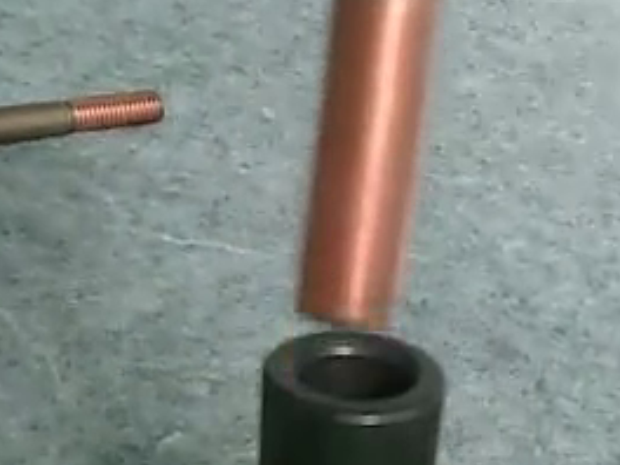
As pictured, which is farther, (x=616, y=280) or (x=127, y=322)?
(x=616, y=280)

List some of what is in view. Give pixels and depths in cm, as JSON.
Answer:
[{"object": "loose bolt", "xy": [15, 118], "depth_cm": 29.9}, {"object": "black sleeve", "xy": [348, 452], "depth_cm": 9.5}]

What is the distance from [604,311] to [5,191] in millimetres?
163

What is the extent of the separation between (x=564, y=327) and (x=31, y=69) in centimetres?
17.8

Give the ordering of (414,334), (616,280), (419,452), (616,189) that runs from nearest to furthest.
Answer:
(419,452) < (414,334) < (616,280) < (616,189)

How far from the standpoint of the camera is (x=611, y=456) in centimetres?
24.4

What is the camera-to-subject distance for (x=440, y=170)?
323 mm

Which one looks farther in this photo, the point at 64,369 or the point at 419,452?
the point at 64,369

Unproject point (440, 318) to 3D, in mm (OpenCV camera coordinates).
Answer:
(34, 22, 273)

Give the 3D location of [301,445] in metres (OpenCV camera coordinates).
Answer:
(-0.001, 0.020, 0.097)

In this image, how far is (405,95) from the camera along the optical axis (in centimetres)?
8.1

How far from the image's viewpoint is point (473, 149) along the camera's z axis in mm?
335

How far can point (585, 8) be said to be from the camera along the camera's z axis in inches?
16.24

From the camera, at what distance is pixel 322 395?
3.80 inches

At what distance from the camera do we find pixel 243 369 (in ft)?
0.825

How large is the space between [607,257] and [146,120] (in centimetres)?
14.0

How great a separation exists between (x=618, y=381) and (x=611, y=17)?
0.194 m

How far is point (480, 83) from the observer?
14.37 inches
